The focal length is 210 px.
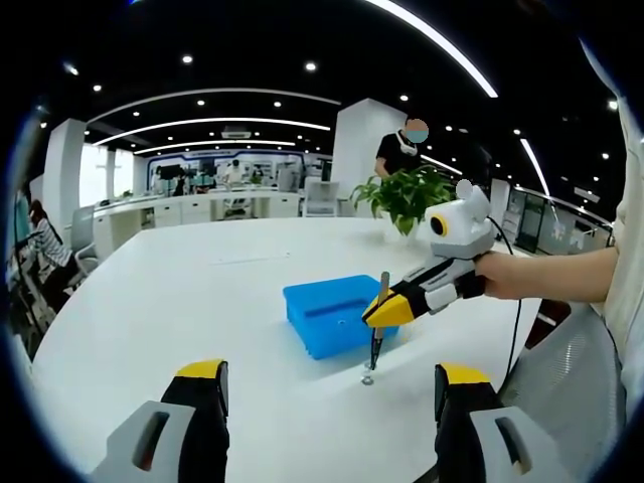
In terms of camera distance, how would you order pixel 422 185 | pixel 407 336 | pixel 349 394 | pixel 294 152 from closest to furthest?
1. pixel 349 394
2. pixel 407 336
3. pixel 422 185
4. pixel 294 152

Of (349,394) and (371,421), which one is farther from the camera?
(349,394)

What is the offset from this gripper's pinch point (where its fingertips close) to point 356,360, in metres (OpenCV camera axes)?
(0.027, 0.073, 0.147)

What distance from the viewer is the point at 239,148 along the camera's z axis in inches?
171.21

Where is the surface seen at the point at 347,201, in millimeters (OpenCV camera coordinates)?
(207, -912, 3096)

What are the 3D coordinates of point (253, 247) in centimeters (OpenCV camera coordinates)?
(-26.0, -5.0, 64.9)

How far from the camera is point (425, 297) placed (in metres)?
0.197

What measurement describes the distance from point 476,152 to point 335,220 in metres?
1.486

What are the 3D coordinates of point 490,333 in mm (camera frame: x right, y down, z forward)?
(306, 139, 315)

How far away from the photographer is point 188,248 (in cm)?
58.6

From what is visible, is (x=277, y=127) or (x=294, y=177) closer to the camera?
(x=294, y=177)

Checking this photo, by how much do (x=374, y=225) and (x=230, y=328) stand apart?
3.302 ft

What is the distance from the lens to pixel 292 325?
320 mm

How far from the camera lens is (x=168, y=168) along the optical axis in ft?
11.533

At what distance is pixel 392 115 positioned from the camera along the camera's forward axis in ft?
9.137

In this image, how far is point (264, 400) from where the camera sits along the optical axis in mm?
187

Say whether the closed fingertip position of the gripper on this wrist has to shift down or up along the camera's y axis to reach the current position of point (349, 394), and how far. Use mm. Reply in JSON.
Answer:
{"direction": "down", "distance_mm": 93}

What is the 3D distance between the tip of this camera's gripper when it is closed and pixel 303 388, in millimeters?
135

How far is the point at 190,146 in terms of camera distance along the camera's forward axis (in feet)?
12.859

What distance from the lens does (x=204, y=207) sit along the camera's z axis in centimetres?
214.5

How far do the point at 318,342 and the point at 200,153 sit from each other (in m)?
5.851

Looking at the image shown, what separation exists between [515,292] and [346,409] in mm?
241

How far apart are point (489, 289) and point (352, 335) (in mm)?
191

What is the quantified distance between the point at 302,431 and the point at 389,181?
76.8 cm

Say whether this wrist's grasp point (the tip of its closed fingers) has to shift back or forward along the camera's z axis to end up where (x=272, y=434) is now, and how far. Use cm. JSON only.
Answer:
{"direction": "forward", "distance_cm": 3.4}

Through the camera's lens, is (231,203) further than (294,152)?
No

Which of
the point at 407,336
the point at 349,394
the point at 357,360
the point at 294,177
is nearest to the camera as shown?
the point at 349,394
